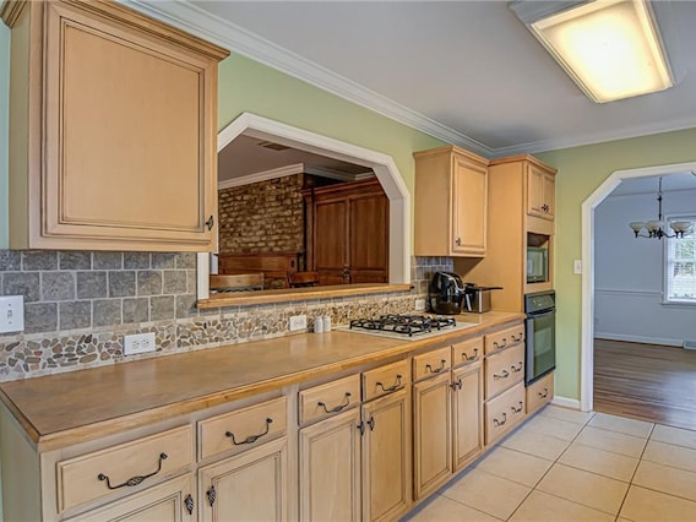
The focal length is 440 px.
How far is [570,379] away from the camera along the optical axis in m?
4.09

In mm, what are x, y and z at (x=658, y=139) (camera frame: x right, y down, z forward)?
(2533, -996, 3685)

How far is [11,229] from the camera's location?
1490 mm

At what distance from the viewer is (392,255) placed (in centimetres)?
344

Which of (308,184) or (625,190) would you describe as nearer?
(308,184)

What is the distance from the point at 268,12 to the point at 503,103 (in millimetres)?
1836

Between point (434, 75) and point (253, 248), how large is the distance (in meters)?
3.79

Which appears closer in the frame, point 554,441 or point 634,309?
point 554,441

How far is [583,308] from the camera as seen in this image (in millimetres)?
4035

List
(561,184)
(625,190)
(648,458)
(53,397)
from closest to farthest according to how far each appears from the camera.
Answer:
(53,397)
(648,458)
(561,184)
(625,190)

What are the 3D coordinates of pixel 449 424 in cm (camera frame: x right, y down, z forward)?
(58, 94, 256)

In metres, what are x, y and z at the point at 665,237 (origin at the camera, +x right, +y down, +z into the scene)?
(4.83, -0.36, 6.86)

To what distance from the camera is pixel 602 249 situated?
7658 mm

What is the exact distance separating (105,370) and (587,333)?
3.89m

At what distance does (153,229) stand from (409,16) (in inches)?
56.9

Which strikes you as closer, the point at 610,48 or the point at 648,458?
the point at 610,48

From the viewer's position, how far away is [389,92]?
2.90 m

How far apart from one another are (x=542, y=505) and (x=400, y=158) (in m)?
2.38

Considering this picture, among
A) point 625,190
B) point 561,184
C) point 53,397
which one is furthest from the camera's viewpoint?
point 625,190

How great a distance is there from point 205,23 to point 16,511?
200 centimetres

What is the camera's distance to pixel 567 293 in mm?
4125

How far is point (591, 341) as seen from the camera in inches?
159

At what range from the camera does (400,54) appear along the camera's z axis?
2.36 m
